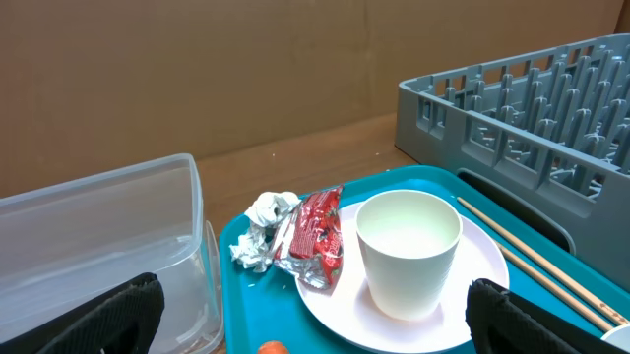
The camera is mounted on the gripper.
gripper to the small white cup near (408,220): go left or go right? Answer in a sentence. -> That's right.
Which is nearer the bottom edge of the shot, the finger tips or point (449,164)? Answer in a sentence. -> The finger tips are closer to the bottom edge than point (449,164).
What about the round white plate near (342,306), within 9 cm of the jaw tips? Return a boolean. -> false
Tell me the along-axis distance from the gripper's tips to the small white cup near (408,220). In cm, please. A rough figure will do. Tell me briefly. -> 15 cm or so.
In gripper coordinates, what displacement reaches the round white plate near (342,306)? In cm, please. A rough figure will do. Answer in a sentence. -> You'd move 2 cm to the right, 15 cm down and 13 cm forward.
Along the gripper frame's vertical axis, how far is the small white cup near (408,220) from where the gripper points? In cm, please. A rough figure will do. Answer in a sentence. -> The up/down offset of the small white cup near (408,220) from the tool axis, in gripper coordinates, is 7 cm down.
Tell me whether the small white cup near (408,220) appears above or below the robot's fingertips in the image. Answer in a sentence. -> The small white cup near (408,220) appears above the robot's fingertips in the image.
